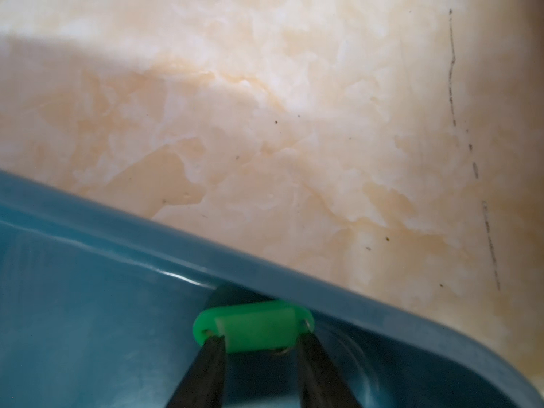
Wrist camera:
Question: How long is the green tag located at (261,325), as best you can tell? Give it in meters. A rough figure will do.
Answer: 0.05 meters

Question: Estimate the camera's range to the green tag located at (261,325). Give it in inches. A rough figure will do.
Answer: 4 inches

